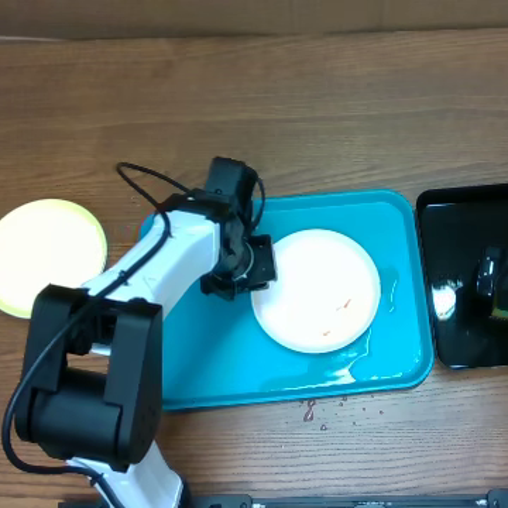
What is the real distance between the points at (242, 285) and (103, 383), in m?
0.35
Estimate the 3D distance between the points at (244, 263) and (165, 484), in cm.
26.9
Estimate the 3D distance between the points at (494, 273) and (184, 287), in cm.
42.1
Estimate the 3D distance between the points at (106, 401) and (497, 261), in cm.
53.7
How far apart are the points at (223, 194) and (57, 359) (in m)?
0.31
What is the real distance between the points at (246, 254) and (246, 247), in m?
0.009
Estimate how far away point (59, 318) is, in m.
0.47
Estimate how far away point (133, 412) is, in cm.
46.7
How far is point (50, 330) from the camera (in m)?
0.47
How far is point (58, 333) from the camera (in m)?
0.47
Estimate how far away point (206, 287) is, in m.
0.84
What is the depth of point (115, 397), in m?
0.47
